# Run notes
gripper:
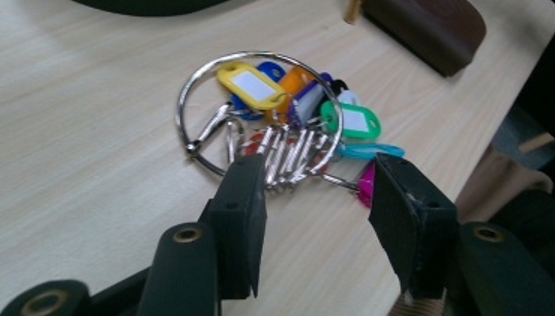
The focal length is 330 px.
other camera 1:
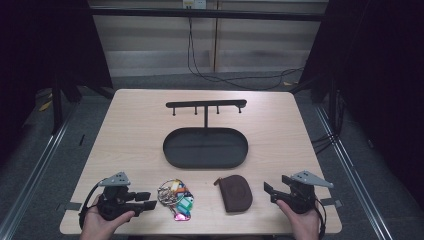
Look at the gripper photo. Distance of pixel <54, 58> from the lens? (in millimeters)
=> Approx. 166 mm
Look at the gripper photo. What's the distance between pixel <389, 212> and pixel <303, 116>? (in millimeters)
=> Approx. 102 mm
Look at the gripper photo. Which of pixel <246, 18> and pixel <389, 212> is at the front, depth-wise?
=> Pixel <389, 212>
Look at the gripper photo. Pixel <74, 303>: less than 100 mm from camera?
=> Yes
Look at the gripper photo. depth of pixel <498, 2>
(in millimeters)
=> Approx. 380 mm
